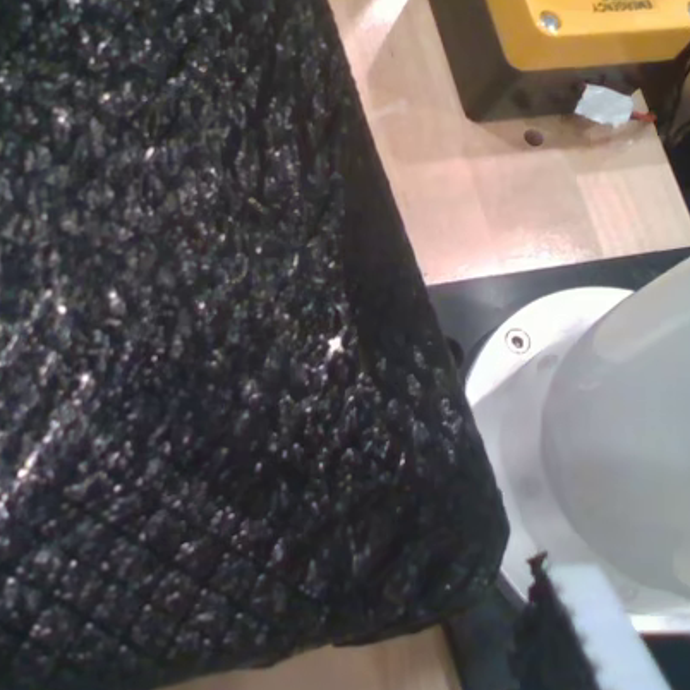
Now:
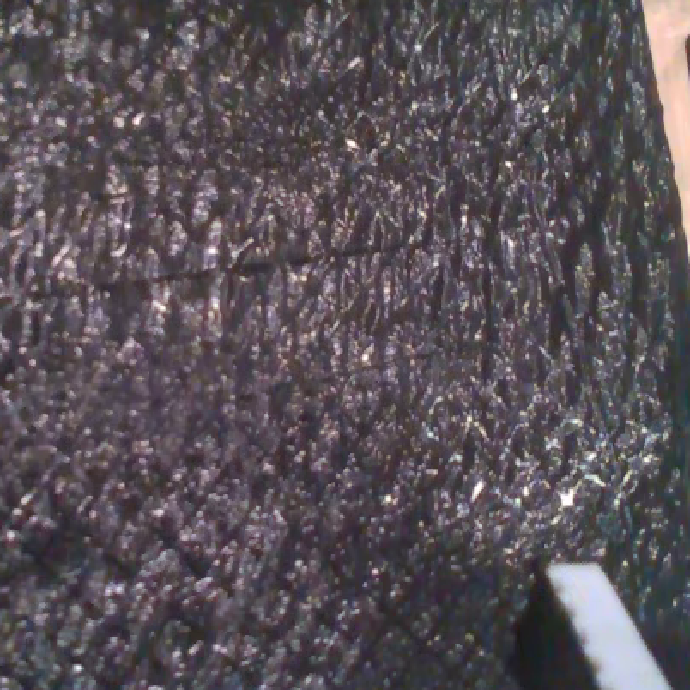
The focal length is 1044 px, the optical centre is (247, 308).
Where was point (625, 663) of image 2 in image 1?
on the gripper
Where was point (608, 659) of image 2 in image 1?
on the gripper
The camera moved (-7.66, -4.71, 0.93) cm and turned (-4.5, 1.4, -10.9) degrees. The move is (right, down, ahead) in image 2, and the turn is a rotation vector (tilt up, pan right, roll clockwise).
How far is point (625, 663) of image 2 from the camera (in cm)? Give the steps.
Match in image 1: it moves with the camera, so can't triangulate
Depth by eye ≈ 10.6 cm
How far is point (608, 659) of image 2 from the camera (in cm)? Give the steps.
Match in image 1: it moves with the camera, so can't triangulate
Depth by eye ≈ 10.7 cm
